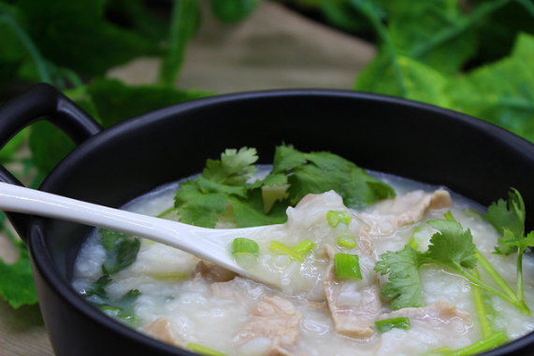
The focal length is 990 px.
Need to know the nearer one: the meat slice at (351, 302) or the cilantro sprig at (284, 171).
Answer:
meat slice
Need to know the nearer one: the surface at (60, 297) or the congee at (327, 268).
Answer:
surface at (60, 297)
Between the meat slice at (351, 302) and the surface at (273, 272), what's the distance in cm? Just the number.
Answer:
2.7
